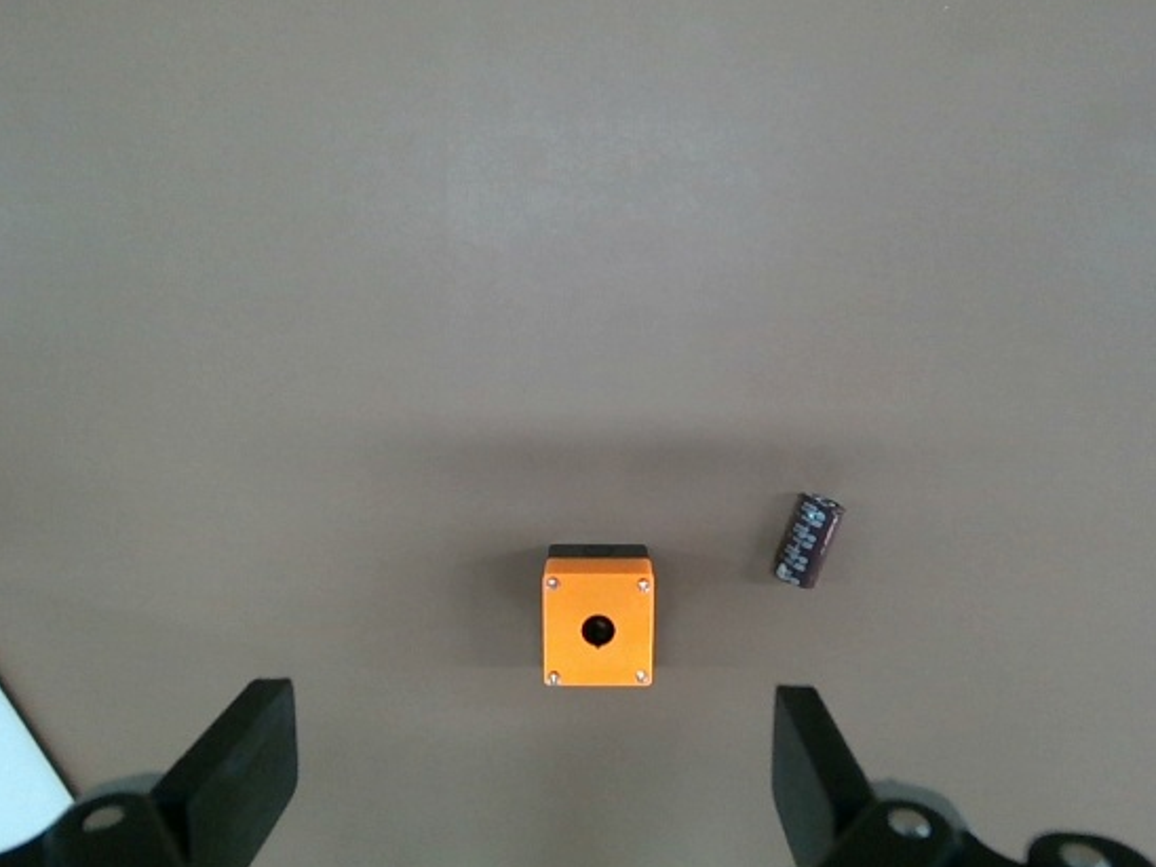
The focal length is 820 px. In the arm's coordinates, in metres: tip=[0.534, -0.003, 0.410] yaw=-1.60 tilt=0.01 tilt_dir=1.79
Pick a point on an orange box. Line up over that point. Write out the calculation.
Orange box: pixel (598, 585)
Spot straight below the gripper: (581, 423)
Offset right in the image ~ 0.010 m
Offset up in the image ~ -0.099 m
Image right, in the arm's axes = (cos(yaw), sin(yaw)) = (cos(-1.60), sin(-1.60)) = (-0.029, -1.000)
Image up, in the arm's axes = (-sin(yaw), cos(yaw)) = (1.000, -0.029)
Move = offset right * image right + offset up * image up = 0.010 * (-0.029, -1.000) + (-0.099) * (1.000, -0.029) = (-0.099, -0.007) m
New position = tip + move = (0.534, -0.003) + (-0.099, -0.007) = (0.435, -0.010) m
Distance to move = sqrt((-0.099)**2 + (-0.007)**2) = 0.099 m
Lined up to begin with (within 0.02 m)? 0.099 >= 0.02, so no
